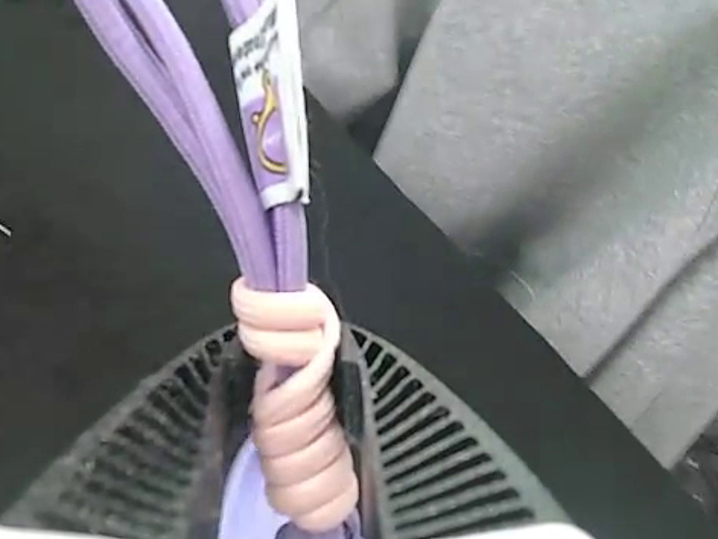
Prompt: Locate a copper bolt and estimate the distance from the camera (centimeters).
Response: Not in view.

